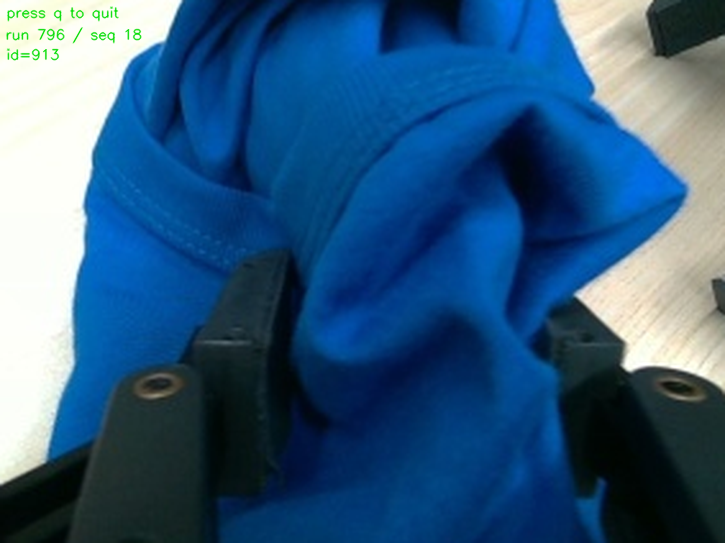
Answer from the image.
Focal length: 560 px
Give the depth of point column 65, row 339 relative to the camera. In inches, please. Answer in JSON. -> {"answer_in": 4.8}
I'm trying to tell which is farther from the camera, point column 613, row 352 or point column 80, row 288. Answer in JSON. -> {"answer": "point column 80, row 288"}
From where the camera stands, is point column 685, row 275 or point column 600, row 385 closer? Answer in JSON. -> {"answer": "point column 600, row 385"}
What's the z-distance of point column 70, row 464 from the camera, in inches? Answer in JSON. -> {"answer_in": 2.5}
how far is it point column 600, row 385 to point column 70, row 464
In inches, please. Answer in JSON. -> {"answer_in": 2.7}
